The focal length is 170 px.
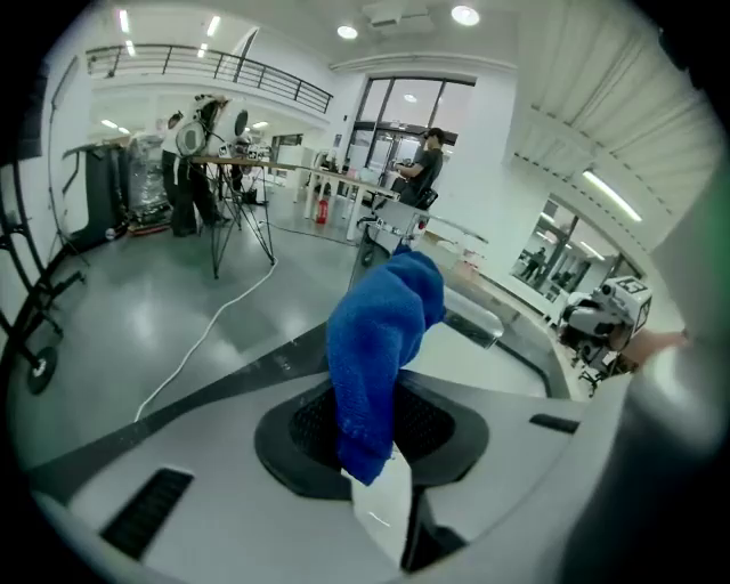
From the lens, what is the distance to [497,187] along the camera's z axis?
294.9 centimetres

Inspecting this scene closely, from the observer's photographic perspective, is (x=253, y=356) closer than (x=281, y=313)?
Yes

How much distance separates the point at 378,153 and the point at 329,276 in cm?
507.1

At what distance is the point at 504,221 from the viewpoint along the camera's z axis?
3116 mm

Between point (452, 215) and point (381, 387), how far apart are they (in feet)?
14.933

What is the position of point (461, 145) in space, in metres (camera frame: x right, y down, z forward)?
(2.242, -3.272, 3.014)

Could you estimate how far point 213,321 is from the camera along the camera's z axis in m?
0.737

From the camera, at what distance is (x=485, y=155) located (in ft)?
9.260

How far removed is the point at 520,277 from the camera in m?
3.272

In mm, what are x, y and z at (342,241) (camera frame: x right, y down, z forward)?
(-287, -574, 2162)

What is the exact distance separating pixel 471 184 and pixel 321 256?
3878 millimetres

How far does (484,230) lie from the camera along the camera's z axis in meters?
3.431

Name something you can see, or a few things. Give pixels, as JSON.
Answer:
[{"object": "blue cloth", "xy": [382, 330]}]

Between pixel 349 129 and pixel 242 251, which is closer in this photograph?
pixel 242 251

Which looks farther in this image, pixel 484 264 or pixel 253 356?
pixel 484 264

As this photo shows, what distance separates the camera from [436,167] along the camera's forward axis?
149.6cm

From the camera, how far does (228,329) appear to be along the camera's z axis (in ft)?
2.430

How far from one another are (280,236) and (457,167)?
413.0 cm
